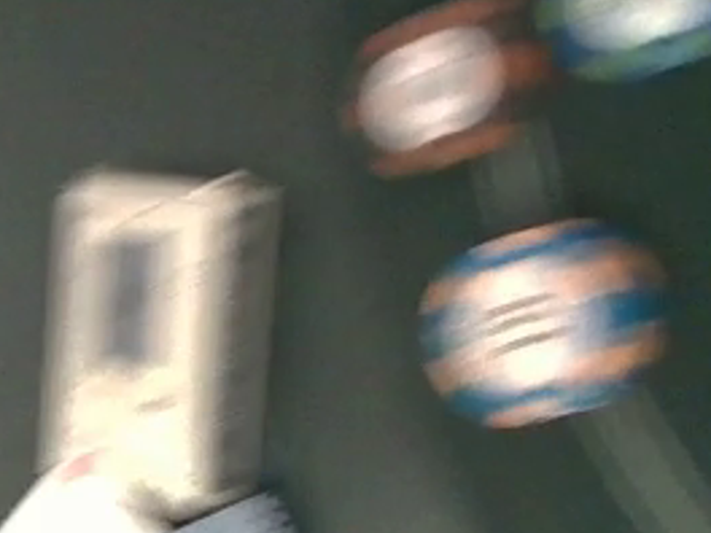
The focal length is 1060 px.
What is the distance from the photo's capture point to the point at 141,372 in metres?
0.306

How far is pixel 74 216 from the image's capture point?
32.7 centimetres

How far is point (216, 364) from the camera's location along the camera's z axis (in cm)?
29.4

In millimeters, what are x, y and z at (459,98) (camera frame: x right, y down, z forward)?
(24, -40, 251)

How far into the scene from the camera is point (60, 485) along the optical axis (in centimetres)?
33.0

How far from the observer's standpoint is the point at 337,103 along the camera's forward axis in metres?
0.287

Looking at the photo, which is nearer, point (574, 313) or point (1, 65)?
point (574, 313)

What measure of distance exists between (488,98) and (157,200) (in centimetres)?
10.7

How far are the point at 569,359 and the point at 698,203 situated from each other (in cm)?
4.2

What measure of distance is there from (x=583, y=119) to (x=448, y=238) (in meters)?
0.044

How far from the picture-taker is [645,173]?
235 mm

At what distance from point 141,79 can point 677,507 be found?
204 millimetres

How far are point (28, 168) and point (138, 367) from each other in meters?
0.108

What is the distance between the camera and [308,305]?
29.2 centimetres

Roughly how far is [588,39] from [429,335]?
81 mm

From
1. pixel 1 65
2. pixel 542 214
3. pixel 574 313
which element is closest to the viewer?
pixel 574 313

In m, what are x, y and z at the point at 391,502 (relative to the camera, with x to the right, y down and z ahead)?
(0.009, 0.060, 0.275)

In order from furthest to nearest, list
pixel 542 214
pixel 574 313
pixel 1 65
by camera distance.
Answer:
pixel 1 65, pixel 542 214, pixel 574 313

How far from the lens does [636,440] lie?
236 mm

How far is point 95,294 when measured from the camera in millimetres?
319

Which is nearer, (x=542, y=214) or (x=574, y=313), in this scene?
(x=574, y=313)

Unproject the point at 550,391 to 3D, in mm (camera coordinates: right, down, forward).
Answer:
(41, 26, 230)
